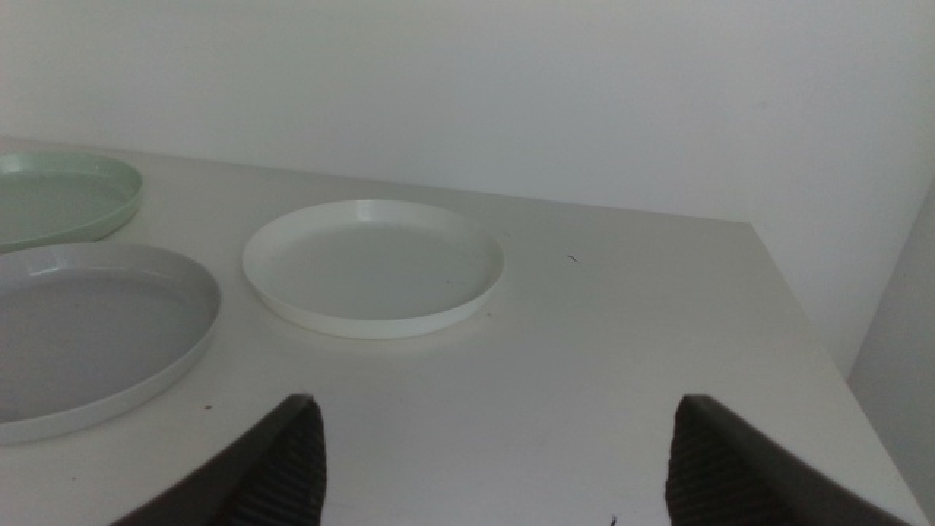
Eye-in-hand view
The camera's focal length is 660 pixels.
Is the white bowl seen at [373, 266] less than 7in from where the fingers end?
No.
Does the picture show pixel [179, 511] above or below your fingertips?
Below.
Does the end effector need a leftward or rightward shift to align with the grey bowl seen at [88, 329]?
Left.
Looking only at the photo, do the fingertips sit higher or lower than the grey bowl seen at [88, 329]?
Lower.
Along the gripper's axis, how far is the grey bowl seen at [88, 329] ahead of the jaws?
10.3in.
